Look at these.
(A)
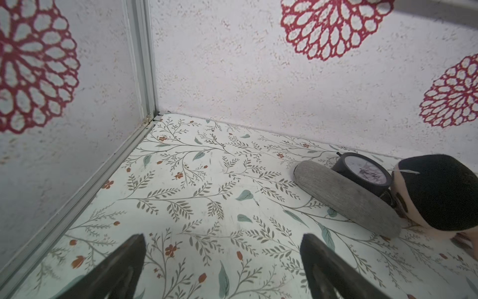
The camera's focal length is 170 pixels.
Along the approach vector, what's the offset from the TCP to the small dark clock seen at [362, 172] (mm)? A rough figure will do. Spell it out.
one hundred ninety-nine millimetres
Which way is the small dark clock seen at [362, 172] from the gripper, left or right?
right
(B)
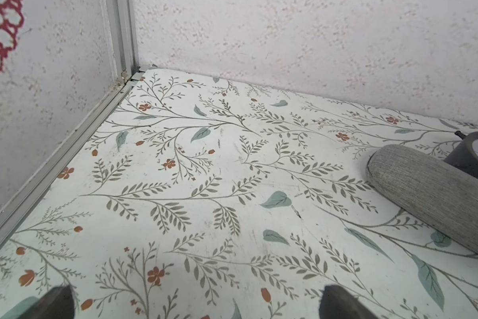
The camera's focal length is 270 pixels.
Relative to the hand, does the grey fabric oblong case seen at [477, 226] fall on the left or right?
right
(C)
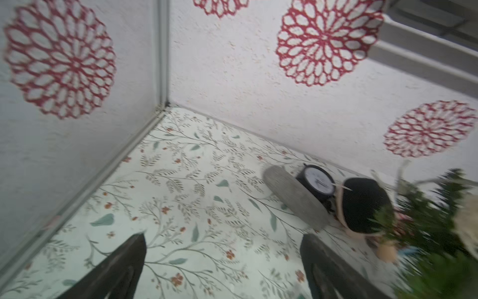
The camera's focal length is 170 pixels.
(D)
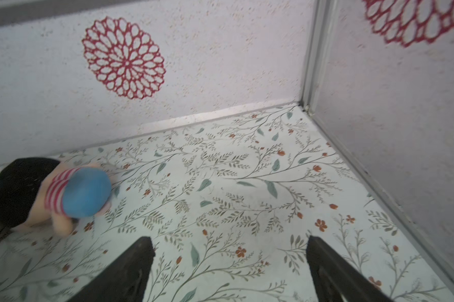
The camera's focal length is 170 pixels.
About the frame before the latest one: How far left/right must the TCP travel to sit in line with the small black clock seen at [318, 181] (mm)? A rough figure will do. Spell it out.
right two hundred twenty-one millimetres
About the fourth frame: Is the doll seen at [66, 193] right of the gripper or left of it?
left
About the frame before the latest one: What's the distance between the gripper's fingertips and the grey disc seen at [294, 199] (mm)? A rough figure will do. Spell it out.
three hundred four millimetres
